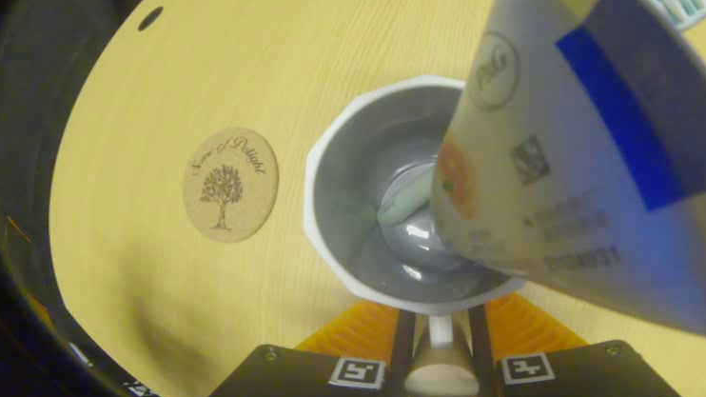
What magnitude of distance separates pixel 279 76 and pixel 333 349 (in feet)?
0.68

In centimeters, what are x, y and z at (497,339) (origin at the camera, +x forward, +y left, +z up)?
(8.7, -4.4, -5.8)

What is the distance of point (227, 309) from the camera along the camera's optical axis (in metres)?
0.20

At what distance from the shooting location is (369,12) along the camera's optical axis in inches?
8.00

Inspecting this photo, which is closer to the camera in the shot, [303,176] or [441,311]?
[441,311]

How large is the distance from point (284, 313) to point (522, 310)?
0.15 meters

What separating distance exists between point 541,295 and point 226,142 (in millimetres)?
239

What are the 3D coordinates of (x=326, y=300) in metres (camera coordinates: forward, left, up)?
(0.180, 0.020, -0.071)

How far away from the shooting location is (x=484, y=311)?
0.343 feet

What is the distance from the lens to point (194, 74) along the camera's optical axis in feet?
0.81

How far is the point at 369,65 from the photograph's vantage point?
0.20 m

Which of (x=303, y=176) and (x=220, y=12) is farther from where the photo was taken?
(x=220, y=12)

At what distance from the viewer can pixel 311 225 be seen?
0.09m

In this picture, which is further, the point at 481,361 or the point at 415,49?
the point at 415,49

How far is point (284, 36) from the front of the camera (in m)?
0.22

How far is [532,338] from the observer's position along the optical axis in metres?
0.08

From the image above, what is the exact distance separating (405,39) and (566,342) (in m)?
0.23

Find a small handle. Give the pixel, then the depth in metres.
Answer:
(438, 362), 0.083 metres
